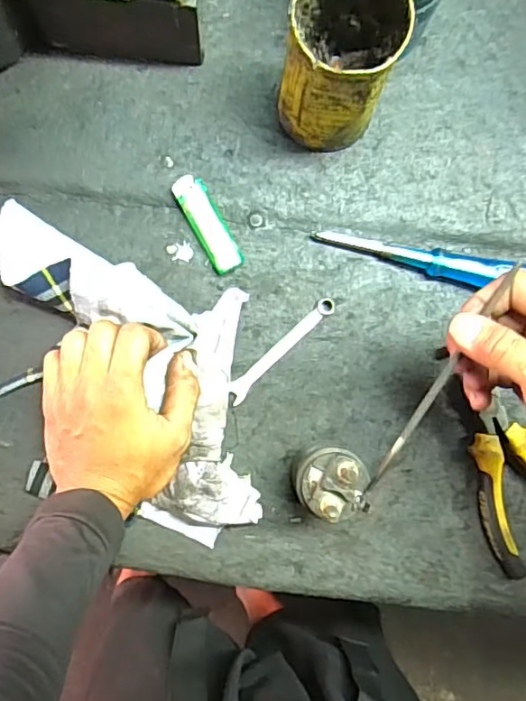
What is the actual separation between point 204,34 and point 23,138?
16.7cm

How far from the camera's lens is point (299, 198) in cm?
44.1

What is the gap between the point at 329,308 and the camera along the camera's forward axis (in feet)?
1.426

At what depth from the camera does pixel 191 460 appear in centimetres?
40.3

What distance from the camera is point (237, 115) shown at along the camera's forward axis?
443 millimetres

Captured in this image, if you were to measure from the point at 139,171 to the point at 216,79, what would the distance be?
9.7cm

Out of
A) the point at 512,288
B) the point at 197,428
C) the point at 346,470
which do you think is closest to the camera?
the point at 512,288

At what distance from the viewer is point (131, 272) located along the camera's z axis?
424mm

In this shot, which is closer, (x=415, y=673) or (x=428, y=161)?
(x=428, y=161)

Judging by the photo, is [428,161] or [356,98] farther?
[428,161]

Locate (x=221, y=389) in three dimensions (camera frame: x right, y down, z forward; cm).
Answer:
(-3.2, 2.9, 42.0)

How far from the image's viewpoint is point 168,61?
440 mm

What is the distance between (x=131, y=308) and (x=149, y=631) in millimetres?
418

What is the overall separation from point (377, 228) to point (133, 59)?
0.239 metres

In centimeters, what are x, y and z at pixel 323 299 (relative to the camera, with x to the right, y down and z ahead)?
(4.7, -4.0, 43.4)

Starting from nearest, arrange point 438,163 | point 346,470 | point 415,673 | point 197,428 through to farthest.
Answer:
1. point 346,470
2. point 197,428
3. point 438,163
4. point 415,673

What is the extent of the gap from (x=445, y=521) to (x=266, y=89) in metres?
0.371

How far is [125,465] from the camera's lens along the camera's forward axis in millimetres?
376

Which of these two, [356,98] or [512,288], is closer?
[512,288]

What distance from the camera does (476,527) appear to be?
1.414 feet

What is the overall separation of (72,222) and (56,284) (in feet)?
0.195

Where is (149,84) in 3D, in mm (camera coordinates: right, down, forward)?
(-91, -213, 439)

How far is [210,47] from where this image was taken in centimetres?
44.4
